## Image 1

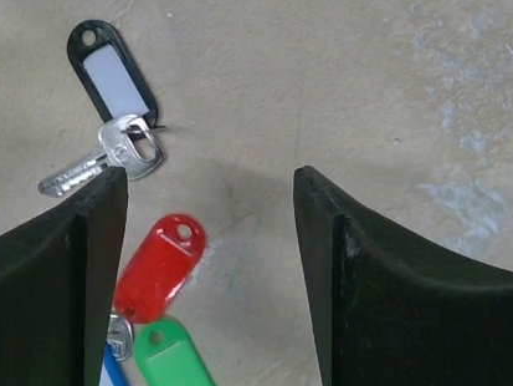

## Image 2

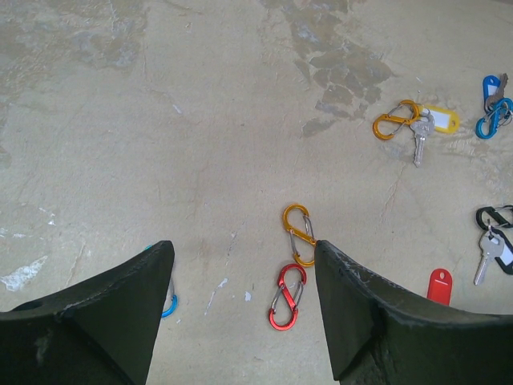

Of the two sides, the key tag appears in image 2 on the right.
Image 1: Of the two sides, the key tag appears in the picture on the left.
